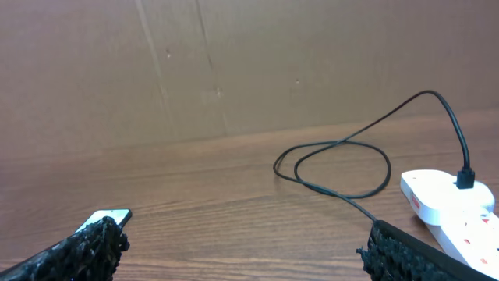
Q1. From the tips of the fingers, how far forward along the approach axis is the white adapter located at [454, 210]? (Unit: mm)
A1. 131mm

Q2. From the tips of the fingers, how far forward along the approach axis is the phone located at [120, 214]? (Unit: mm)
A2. 256mm

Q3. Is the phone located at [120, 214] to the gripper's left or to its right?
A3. left

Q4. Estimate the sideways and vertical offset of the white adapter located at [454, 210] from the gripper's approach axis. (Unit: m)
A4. right: 0.210m / down: 0.100m

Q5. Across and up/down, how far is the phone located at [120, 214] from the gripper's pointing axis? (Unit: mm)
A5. left: 213mm / down: 216mm

